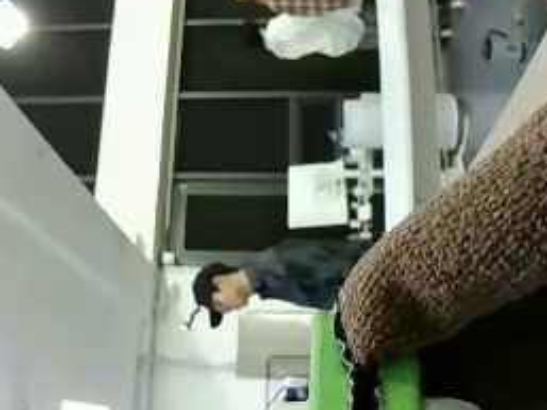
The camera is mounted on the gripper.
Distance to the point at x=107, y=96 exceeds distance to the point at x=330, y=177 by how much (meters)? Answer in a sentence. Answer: The difference in camera distance, the point at x=107, y=96 minus the point at x=330, y=177, is 1.01 m.
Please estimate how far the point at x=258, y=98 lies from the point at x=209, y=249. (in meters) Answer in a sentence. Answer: The 3D distance between the point at x=258, y=98 and the point at x=209, y=249 comes to 1.39 m.
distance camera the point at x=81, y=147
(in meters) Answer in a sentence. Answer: The point at x=81, y=147 appears at a camera distance of 6.36 m.
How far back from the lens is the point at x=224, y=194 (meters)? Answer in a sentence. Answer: From the lens, the point at x=224, y=194 is about 6.73 m away.
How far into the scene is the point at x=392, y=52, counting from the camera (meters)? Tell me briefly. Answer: The depth at the point at x=392, y=52 is 2.27 m.
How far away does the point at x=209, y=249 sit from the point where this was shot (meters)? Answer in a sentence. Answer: The point at x=209, y=249 has a depth from the camera of 6.65 m.
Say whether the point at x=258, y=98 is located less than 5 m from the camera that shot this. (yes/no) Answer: No.
